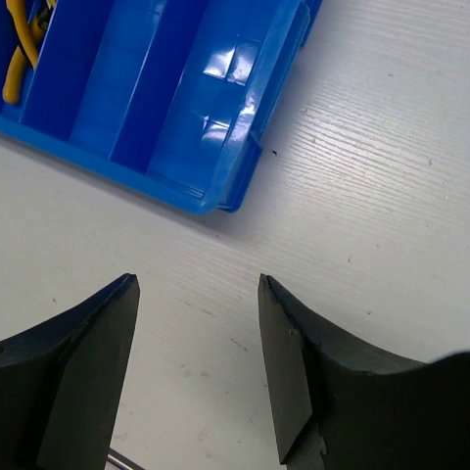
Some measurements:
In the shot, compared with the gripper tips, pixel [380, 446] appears lower.
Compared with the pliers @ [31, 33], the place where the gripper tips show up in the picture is lower.
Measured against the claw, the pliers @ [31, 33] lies left.
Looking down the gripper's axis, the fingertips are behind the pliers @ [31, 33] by 26.6 centimeters.
